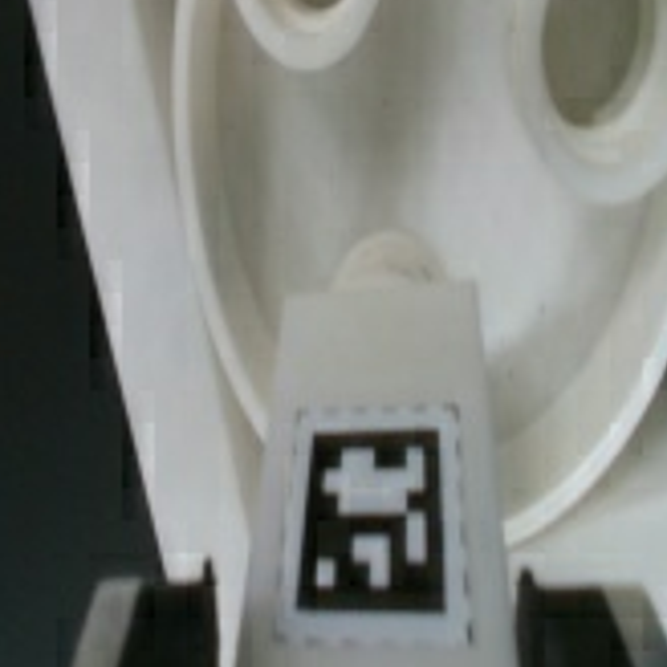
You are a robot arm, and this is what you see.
larger camera distance point <368, 420> or point <22, 486> ... point <22, 486>
estimated depth of point <213, 233> (millimetres) ... 132
camera range to point <246, 63> (millimetres) ... 137
